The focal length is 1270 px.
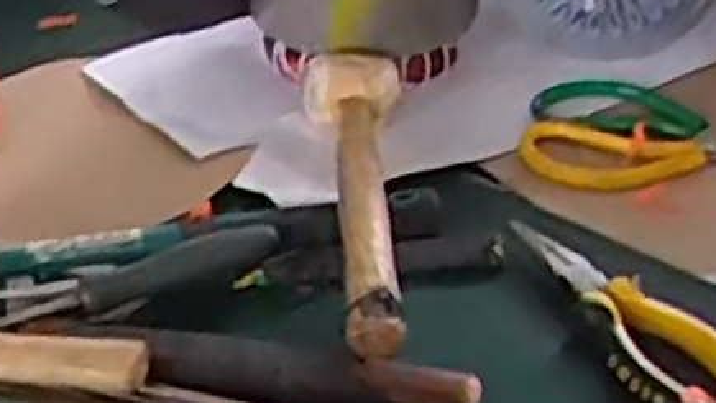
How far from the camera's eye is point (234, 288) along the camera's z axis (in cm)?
67.4

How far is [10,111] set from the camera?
81.8cm

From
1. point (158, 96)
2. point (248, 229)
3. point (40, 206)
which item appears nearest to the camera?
point (248, 229)

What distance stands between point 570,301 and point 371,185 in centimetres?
12.1

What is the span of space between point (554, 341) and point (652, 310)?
50mm

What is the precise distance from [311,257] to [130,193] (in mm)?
138

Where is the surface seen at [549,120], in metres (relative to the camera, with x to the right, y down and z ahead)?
(0.120, -0.051, 0.799)

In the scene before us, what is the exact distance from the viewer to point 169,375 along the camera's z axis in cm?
60.9

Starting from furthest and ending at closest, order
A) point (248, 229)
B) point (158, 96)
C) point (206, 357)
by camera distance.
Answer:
point (158, 96) > point (248, 229) > point (206, 357)

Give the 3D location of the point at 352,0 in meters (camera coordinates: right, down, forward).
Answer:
(-0.004, -0.125, 0.787)

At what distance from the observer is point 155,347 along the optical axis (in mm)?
614

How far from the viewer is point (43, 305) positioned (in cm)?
64.9

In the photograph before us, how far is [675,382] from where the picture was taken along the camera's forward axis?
1.935ft

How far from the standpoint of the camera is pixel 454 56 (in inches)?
34.18

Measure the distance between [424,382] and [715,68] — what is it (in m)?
0.396

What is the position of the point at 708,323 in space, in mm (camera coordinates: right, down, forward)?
(168, 58, 620)

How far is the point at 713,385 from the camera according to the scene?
602mm

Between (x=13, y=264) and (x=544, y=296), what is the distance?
276 mm

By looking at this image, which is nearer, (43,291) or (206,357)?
(206,357)

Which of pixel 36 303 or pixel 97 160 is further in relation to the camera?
pixel 97 160

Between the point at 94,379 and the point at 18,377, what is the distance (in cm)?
3.9

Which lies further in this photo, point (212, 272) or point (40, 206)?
point (40, 206)

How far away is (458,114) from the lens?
894 mm
